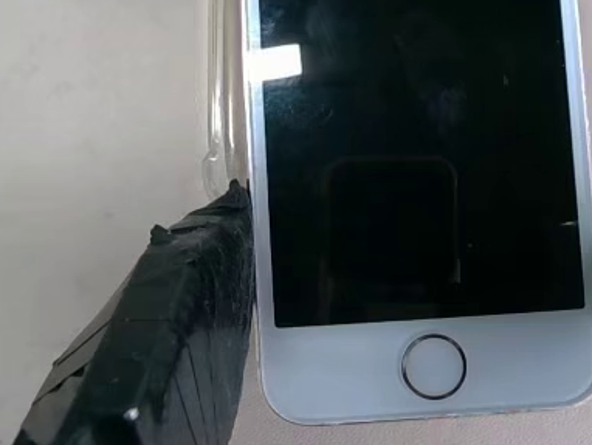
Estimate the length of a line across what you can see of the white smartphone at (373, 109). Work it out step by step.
Physical size ≈ 5.2 cm
Edge pixels: (248, 116), (582, 99)
Size in pixels = √((582 - 248)² + (116 - 99)²) = 334 px
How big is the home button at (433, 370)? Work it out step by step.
Physical size ≈ 1.0 cm
Edge pixels: (433, 334), (433, 399)
Size in pixels = 399 - 334 = 65 px
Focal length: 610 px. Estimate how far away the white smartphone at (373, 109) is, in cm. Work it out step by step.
Distance from the camera = focal length × physical size / size in pixels = 610 × 5.2 / 334 = 9.5 cm
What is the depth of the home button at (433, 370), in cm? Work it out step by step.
Distance from the camera = focal length × physical size / size in pixels = 610 × 1.0 / 65 = 9.4 cm
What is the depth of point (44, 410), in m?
0.058
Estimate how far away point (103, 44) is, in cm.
10.9
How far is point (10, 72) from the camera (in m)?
0.109
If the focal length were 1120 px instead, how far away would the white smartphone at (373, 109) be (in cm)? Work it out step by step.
Distance from the camera = focal length × physical size / size in pixels = 1120 × 5.2 / 334 = 17.4 cm
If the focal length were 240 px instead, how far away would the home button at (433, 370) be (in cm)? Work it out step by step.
Distance from the camera = focal length × physical size / size in pixels = 240 × 1.0 / 65 = 3.7 cm
